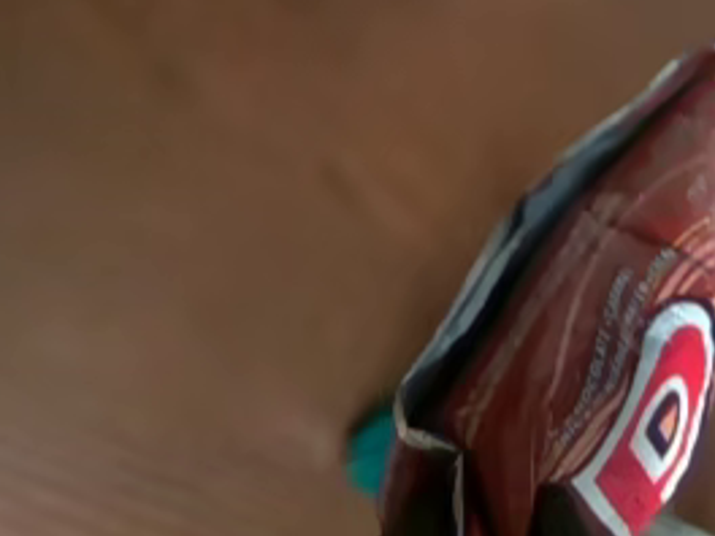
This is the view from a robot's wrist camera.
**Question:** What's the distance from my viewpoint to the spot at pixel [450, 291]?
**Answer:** ~43.8 cm

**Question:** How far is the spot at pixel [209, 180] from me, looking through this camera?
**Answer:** ~36.3 cm

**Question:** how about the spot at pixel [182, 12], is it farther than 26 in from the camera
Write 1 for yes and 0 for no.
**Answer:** 0

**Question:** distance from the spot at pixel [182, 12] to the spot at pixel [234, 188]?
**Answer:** ~7.2 cm

